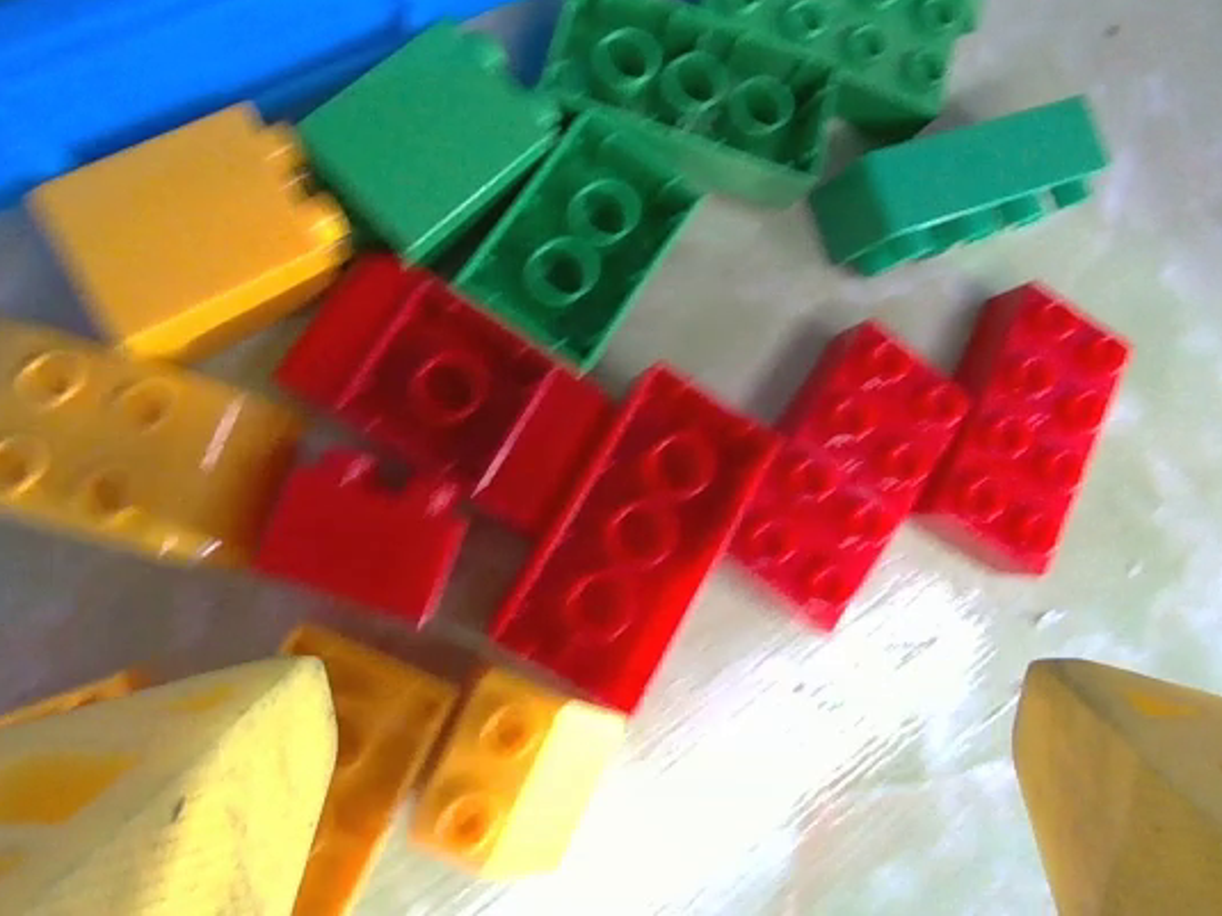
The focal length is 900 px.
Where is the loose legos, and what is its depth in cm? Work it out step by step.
Position in the image: (617, 526)
Opposite edges: (559, 674), (716, 403)
Span in pixels = sqrt((716 - 559)^2 + (674 - 403)^2) = 313 px
Real span ≈ 6.2 cm
Depth = focal length * real span / span in pixels = 900 * 6.2 / 313 = 17.8 cm
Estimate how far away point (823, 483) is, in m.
0.191
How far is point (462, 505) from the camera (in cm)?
19.3
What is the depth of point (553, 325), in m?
0.184
